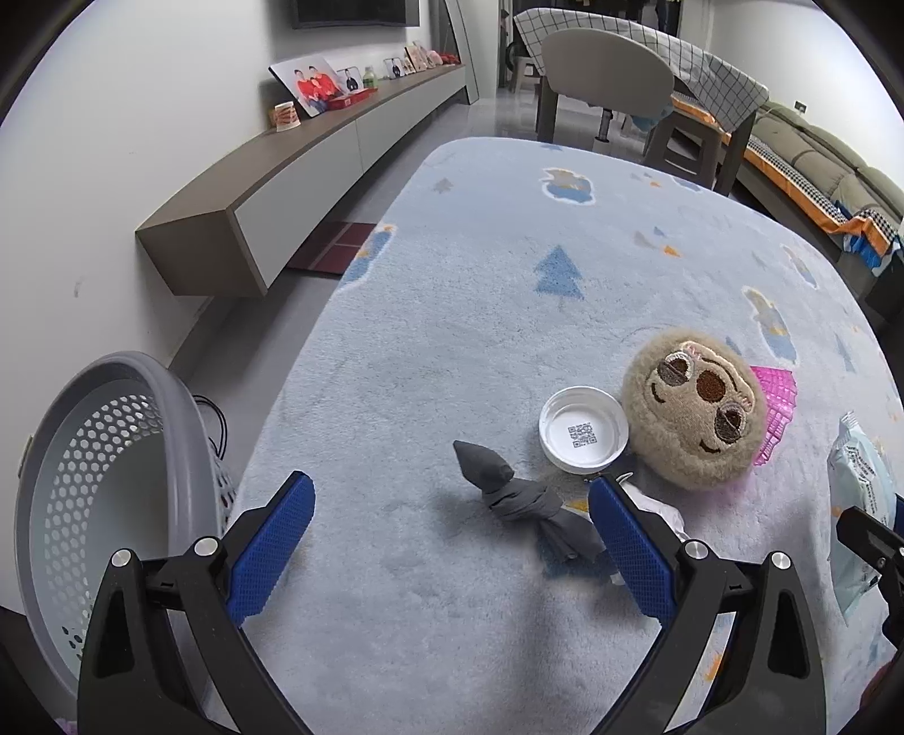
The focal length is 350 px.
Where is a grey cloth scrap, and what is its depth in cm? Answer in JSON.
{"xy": [513, 498], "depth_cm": 12.6}
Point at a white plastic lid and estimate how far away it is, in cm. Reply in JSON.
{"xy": [582, 422], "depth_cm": 15.2}
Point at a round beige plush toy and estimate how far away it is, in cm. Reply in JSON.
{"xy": [692, 401], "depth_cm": 11.3}
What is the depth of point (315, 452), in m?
0.148
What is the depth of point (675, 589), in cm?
5.6
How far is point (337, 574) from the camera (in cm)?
11.8
